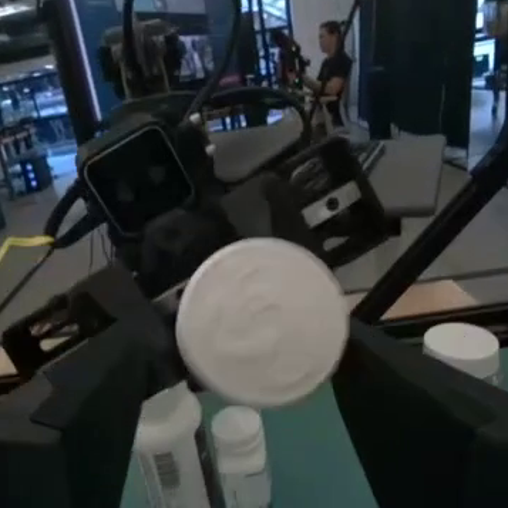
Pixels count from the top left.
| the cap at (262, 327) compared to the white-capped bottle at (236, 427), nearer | the cap |
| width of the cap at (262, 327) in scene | 33 mm |
